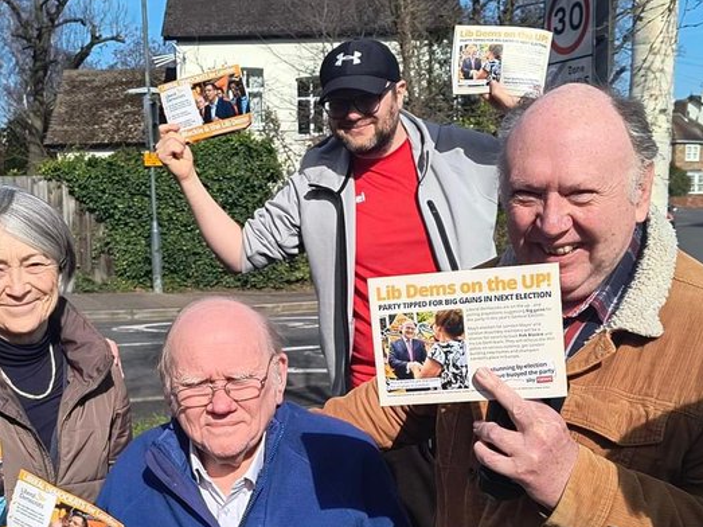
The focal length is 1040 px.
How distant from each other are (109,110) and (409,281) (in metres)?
35.1

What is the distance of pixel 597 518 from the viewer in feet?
6.38

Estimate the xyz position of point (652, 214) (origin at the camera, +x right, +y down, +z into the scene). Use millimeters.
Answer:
(638, -100, 2283)

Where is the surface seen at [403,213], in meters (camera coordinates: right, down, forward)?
(0.18, -0.17, 3.62)

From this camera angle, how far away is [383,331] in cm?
210

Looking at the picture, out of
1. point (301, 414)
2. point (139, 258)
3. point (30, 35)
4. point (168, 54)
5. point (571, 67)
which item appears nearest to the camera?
point (301, 414)

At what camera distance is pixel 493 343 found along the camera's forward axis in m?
2.03

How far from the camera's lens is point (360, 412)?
2861 mm

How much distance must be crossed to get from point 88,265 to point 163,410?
498 inches

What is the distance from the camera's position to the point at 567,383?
2137 millimetres

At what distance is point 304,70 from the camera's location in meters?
32.7

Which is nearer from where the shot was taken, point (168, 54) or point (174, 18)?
point (168, 54)

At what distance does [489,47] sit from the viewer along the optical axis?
4459 millimetres

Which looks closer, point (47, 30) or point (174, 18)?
point (174, 18)

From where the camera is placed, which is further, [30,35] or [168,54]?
[30,35]

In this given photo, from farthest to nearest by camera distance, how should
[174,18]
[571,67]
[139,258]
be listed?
[174,18]
[139,258]
[571,67]

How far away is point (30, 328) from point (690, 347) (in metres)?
1.61

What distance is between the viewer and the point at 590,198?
6.96 ft

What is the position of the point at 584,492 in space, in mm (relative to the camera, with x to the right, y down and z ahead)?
(434, 429, 1944)

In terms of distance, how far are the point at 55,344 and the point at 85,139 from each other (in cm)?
3324

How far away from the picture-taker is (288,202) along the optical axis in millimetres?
3839

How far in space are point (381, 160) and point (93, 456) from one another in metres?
1.53

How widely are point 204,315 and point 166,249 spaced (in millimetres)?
19429
